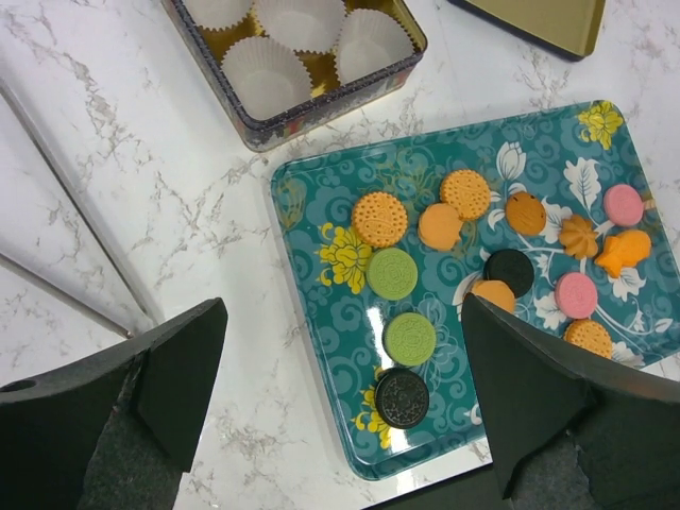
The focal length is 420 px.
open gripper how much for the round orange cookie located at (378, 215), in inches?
About 1.9 in, judging by the image.
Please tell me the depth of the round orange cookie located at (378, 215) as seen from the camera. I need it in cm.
35.5 cm.
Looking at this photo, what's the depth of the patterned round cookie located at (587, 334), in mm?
The camera is 384 mm from the patterned round cookie located at (587, 334).
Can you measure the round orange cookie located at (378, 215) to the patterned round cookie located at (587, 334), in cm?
About 22.5 cm apart.
